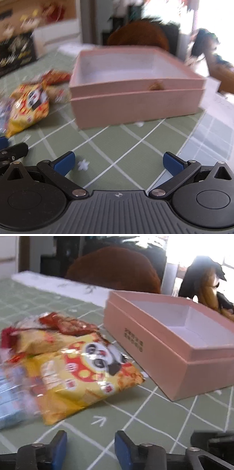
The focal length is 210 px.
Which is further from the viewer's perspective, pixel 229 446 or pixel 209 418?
pixel 209 418

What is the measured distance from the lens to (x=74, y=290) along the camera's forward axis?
1.812 ft

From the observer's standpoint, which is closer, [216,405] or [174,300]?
[216,405]

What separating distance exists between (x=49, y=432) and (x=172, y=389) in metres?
0.138

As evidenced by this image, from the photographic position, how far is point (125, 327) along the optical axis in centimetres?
31.0

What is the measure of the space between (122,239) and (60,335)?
7.337 ft

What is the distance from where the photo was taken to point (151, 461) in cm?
8.2

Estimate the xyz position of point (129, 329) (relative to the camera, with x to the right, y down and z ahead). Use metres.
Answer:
(0.017, -0.033, 0.302)

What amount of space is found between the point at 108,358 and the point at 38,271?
3003 mm

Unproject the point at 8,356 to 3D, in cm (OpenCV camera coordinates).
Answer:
(-12.7, 0.1, 23.3)

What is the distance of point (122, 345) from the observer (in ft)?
1.060

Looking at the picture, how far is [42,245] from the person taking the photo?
2.641 m

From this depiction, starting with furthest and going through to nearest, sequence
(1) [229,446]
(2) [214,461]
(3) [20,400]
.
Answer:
(3) [20,400] → (1) [229,446] → (2) [214,461]

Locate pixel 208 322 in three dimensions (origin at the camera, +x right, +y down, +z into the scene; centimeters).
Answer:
(18.4, -6.4, 40.1)

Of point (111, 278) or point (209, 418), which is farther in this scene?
point (111, 278)

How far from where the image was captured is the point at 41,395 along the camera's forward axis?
186 mm

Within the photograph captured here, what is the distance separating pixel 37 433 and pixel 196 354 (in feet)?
0.553

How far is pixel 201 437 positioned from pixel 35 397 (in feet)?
0.488

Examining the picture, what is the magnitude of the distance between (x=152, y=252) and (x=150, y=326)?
1.921 metres

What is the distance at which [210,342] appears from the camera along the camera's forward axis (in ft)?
1.317

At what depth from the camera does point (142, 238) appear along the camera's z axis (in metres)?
2.076

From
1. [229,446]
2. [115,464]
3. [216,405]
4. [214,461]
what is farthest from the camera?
[216,405]

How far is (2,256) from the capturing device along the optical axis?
1.193 meters
